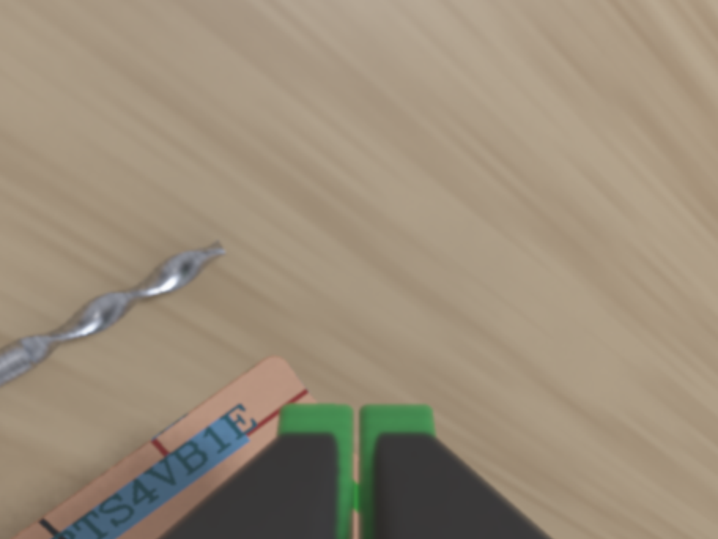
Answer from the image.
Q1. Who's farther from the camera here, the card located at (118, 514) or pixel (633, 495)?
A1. Looks like pixel (633, 495).

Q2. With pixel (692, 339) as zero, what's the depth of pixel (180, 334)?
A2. Approximately -1.6 inches.

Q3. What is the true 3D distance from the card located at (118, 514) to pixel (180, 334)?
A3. 1.5 inches

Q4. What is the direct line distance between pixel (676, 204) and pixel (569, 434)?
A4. Estimated: 2.3 inches.

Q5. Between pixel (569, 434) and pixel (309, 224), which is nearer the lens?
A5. pixel (309, 224)

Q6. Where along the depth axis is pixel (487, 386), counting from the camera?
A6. Roughly 5.8 inches from the viewpoint.

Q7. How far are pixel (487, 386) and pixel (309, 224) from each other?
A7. Estimated: 2.2 inches.

